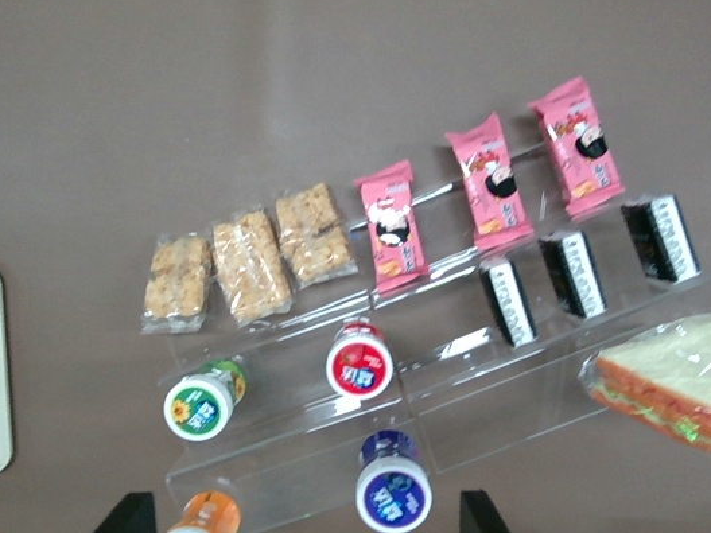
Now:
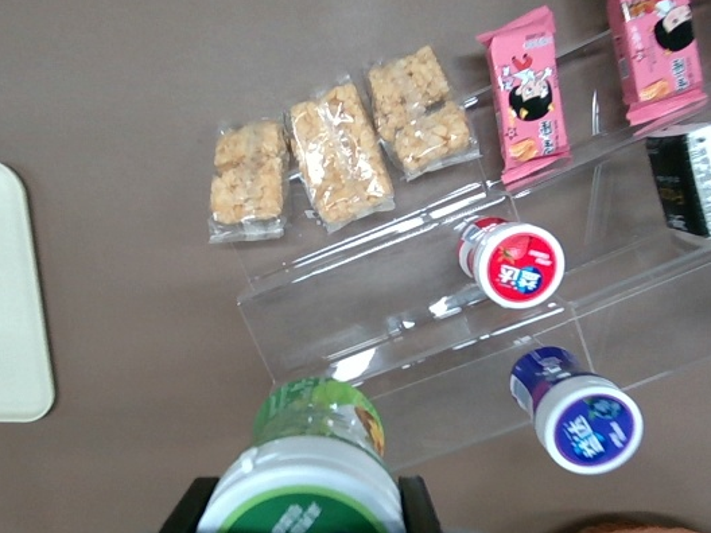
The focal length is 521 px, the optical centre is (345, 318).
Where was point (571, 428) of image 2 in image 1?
[376, 497]
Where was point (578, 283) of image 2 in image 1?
[454, 371]
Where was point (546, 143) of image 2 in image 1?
[407, 263]
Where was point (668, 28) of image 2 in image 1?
[496, 182]
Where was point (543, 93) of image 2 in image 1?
[402, 226]
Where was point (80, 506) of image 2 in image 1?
out of view
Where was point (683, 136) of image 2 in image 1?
[488, 270]
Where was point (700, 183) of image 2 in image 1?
[503, 306]
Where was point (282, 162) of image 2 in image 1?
[204, 270]
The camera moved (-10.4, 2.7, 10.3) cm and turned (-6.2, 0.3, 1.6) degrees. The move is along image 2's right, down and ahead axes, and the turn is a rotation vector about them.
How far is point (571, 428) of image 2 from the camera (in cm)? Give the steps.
Match in image 1: (376, 497)
Lens distortion: small
Without the rotation = (376, 497) rotated by (6.2, -0.3, -1.6) degrees = (376, 435)
Disparity in x = 376 - 571 = -195 px
Pixels from centre = 376 - 345 = 31 px
Depth = (focal length * move right - pixels from centre * move ahead) / disparity = (521 * (-10.4) - 31 * 10.3) / (-195) = (-5418.4 - 319.3) / (-195) = -5737.7 / (-195) = 29.4 cm
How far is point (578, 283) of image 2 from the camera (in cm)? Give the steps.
Match in image 1: (454, 371)
Lens distortion: small
Without the rotation = (454, 371) rotated by (6.2, -0.3, -1.6) degrees = (451, 311)
Disparity in x = 451 - 578 = -127 px
Pixels from centre = 451 - 345 = 106 px
Depth = (focal length * move right - pixels from centre * move ahead) / disparity = (521 * (-10.4) - 106 * 10.3) / (-127) = (-5418.4 - 1091.8) / (-127) = -6510.2 / (-127) = 51.3 cm
